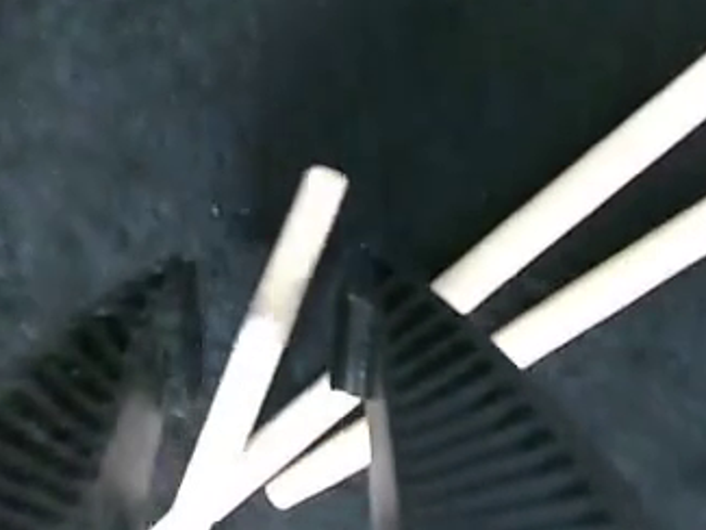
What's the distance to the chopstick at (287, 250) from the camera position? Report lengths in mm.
Looks like 133 millimetres.
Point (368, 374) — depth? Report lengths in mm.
117 millimetres from the camera.
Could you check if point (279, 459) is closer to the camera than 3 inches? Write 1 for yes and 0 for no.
0
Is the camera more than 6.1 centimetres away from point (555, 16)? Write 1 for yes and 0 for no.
1
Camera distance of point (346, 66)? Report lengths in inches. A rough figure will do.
That's 5 inches.
